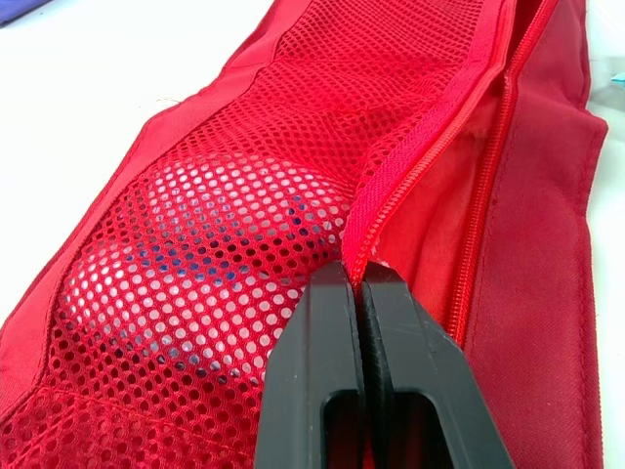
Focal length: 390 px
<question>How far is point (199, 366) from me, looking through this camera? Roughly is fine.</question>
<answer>9cm</answer>
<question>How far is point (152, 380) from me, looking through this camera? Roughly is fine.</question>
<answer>9cm</answer>
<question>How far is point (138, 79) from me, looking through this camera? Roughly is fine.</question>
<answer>23cm</answer>
